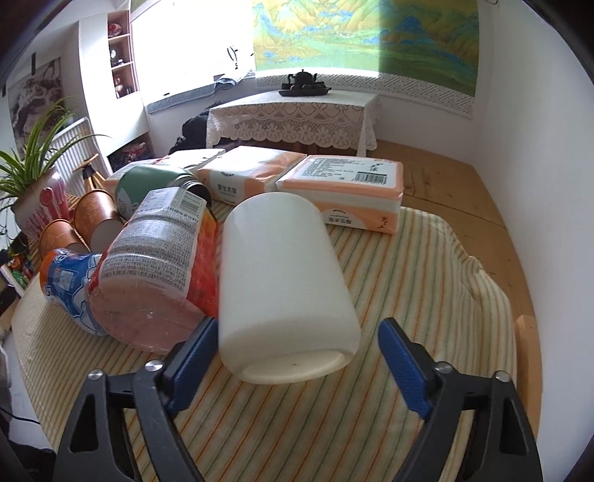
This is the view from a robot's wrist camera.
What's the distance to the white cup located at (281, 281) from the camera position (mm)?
95 millimetres

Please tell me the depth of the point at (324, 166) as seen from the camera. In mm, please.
219 millimetres

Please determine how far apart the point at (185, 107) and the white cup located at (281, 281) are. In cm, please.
231.1 centimetres

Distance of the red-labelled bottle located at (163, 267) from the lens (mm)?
95 millimetres

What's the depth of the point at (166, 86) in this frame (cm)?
179.4 centimetres

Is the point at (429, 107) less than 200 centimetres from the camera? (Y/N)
Y

